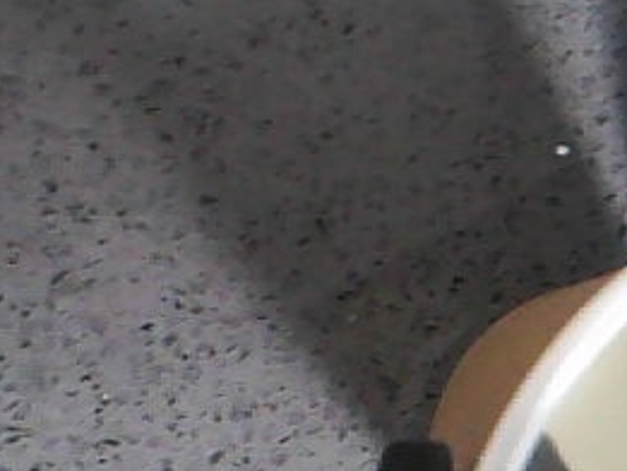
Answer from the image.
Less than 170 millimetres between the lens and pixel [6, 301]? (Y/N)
N
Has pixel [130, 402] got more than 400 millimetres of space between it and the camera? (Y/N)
N
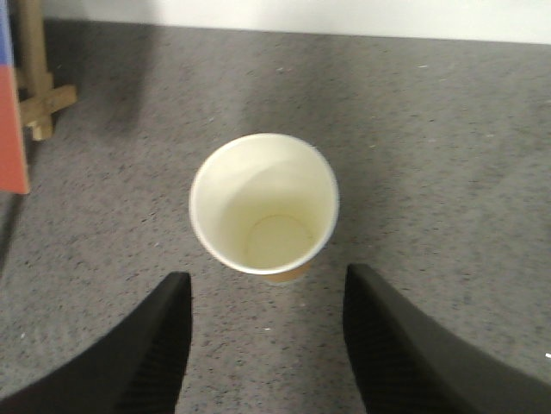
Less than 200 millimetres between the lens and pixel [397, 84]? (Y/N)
N
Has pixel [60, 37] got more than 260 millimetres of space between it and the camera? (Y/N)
Y
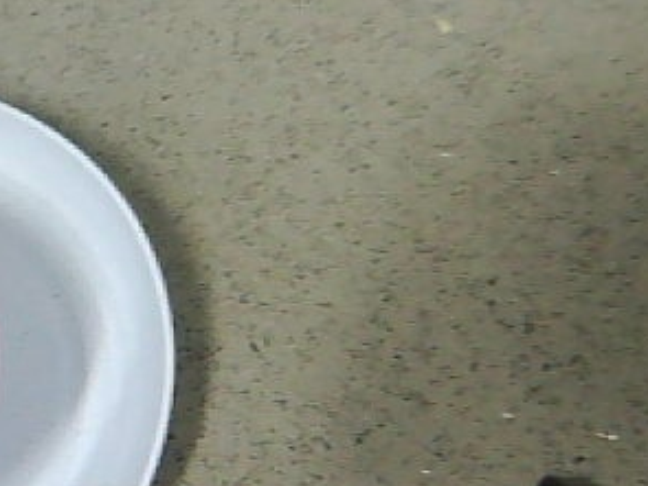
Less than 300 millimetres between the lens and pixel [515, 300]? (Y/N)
N
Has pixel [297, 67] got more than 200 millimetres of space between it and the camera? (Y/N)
Y
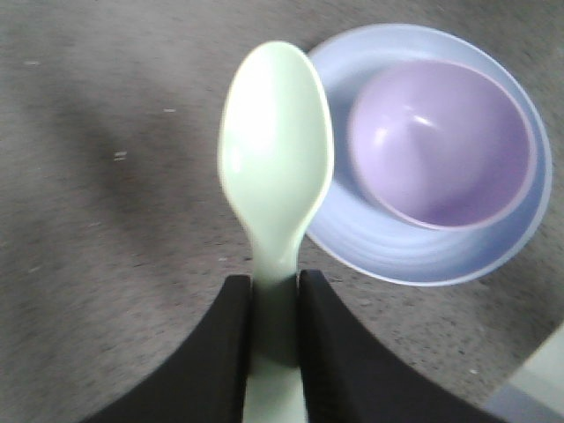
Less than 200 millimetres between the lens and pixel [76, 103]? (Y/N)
N
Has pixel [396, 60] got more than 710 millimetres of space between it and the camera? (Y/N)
N
